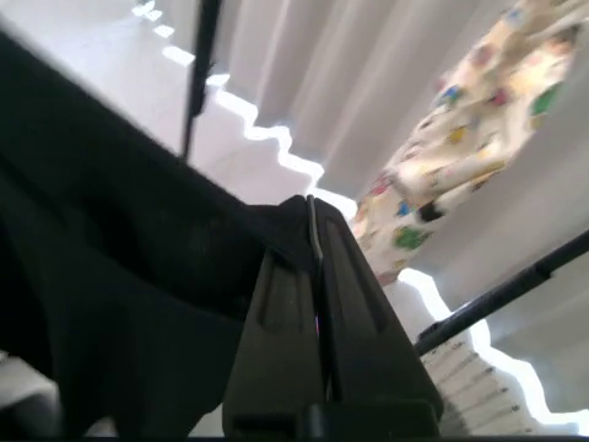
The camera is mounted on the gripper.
| the spot at (269,25)/the spot at (512,173) farther from lens | the spot at (269,25) |
| the spot at (269,25)–the spot at (512,173) distance | 3.0 feet |
| camera range gap the spot at (152,43) over the spot at (243,184) | 1.0 feet |
| sensor-to-spot at (146,19) distance | 5.9 feet |
| estimated depth of the spot at (260,65) | 4.9 feet |
| the spot at (253,124) distance from viewpoint | 5.1 feet |
| line length the spot at (243,184) to the spot at (260,65) | 1.6 feet |
